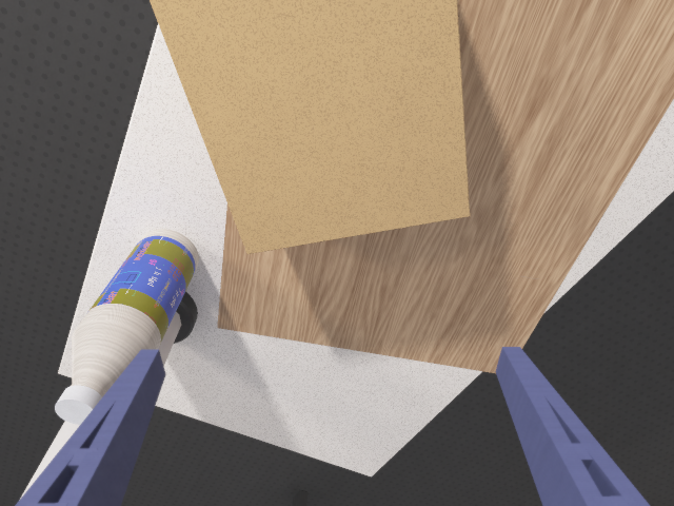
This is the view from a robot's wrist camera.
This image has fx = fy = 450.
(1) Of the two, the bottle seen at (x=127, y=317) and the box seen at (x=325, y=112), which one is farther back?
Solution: the bottle
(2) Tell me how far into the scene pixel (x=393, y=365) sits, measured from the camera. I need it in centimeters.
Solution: about 61 cm
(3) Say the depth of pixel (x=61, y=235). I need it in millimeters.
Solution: about 1276 mm
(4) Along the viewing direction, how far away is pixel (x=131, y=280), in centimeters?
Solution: about 42 cm
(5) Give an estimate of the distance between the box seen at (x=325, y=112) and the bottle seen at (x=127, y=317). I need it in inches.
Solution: about 9 in
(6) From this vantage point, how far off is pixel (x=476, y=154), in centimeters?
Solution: about 45 cm
